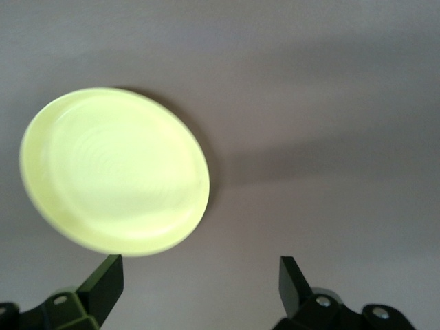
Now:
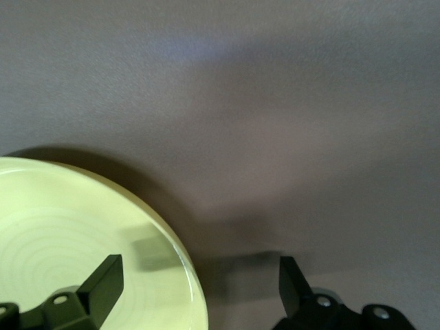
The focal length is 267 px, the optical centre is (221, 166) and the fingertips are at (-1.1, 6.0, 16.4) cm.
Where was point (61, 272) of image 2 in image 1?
[121, 166]
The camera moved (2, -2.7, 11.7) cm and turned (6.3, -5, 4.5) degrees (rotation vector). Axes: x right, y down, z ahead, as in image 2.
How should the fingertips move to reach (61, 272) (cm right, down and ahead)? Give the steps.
Same point in image 1: (121, 166)
Lens distortion: small
Without the rotation = (121, 166) rotated by (-6.3, 5, -4.5) degrees = (148, 202)
Parallax in x = 148 - 61 = 87 px
Pixels from centre = 148 - 221 = -73 px
Depth = (focal length * move right - pixels from centre * move ahead) / parallax = (267 * 2 - (-73) * 11.7) / 87 = (534 - (-854.1)) / 87 = 1388.1 / 87 = 16.0 cm
Right of the camera: about -9.7 cm
Down from the camera: about 6.5 cm
From the fingertips = (right, down, depth) - fingertips = (-9.7, 6.5, 16.0) - (-1.1, 6.0, 16.4) = (-8.6, 0.5, -0.4) cm
Would closing now pinch that exact spot? no
